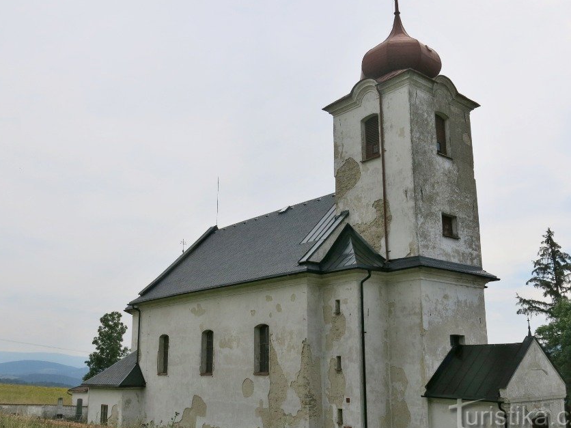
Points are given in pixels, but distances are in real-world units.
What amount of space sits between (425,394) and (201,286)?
392 inches

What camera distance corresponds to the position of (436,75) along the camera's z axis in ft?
64.2

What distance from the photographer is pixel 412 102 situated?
60.5ft

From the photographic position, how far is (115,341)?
148ft

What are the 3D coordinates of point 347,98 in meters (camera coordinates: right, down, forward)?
(2.26, -4.17, 20.26)

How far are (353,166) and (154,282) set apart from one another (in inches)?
480

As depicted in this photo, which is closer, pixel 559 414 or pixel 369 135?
pixel 559 414

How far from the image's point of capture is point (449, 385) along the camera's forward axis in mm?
15597

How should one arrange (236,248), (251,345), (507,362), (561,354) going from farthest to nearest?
(561,354) > (236,248) > (251,345) > (507,362)

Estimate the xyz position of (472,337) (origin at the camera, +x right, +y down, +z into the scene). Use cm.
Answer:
(608, 401, 1788)

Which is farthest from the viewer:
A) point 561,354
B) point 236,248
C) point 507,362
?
point 561,354

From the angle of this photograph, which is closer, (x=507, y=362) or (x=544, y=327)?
(x=507, y=362)

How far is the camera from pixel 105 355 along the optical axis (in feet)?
146

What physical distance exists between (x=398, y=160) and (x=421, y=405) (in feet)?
25.1

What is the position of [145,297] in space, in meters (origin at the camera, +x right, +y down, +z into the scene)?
(-6.40, 3.83, 25.71)

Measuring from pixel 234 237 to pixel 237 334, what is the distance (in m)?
7.04

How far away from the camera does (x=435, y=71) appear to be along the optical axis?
65.3 feet

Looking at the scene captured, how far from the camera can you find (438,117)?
1953 cm

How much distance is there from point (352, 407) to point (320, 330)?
2565 millimetres

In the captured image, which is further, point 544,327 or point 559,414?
point 544,327

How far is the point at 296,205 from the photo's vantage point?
942 inches

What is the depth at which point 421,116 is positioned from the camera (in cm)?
1858

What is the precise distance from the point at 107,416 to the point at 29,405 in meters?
16.9
